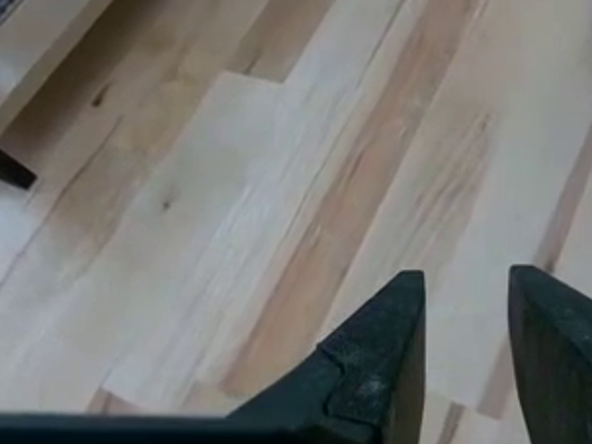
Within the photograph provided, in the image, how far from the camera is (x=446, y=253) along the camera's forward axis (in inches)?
11.10

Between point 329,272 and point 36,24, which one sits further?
point 36,24

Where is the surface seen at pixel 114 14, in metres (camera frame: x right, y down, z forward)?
(-0.121, -0.140, 0.445)

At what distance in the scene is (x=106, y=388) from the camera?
31.2 cm

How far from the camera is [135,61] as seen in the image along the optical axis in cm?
41.5

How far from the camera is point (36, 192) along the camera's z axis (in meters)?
0.389

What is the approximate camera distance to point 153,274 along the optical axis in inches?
13.13

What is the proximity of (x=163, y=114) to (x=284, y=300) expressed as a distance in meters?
0.149

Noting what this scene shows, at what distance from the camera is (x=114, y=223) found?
0.358 metres

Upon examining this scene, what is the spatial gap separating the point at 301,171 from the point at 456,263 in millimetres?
97

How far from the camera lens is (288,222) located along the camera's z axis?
0.320 metres

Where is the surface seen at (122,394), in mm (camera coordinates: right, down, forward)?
(-77, 78, 308)

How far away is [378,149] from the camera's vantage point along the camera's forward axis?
321mm

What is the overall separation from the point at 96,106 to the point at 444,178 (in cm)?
22.5

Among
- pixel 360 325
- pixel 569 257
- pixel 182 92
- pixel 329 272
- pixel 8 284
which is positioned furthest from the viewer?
pixel 182 92

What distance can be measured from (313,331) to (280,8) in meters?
0.211

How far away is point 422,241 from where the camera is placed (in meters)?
0.289

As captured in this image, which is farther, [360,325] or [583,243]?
[583,243]

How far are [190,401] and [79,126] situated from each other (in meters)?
0.194

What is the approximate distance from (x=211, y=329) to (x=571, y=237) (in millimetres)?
170

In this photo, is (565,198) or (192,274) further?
(192,274)

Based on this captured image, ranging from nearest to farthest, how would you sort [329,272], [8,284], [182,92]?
[329,272] → [8,284] → [182,92]

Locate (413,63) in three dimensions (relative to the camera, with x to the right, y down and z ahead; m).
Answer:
(0.065, -0.087, 0.339)
